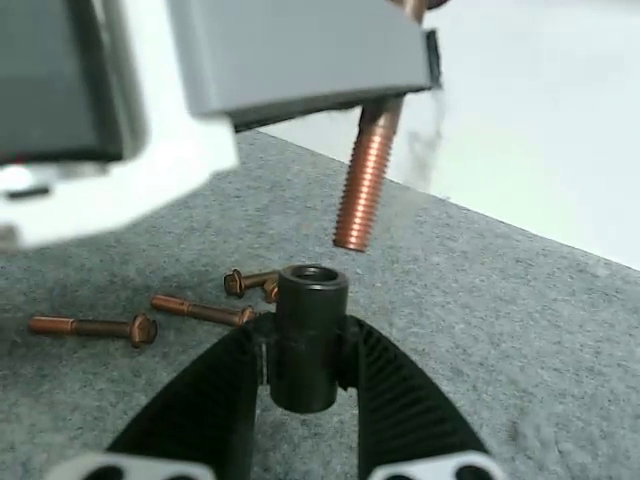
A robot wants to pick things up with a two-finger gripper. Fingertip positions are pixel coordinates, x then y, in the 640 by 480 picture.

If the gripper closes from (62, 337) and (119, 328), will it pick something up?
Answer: No

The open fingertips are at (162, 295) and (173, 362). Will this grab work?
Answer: No

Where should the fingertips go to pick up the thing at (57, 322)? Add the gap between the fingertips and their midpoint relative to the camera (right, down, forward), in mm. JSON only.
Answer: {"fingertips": [[79, 351], [102, 315]], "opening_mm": 30, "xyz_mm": [-143, 55, 270]}

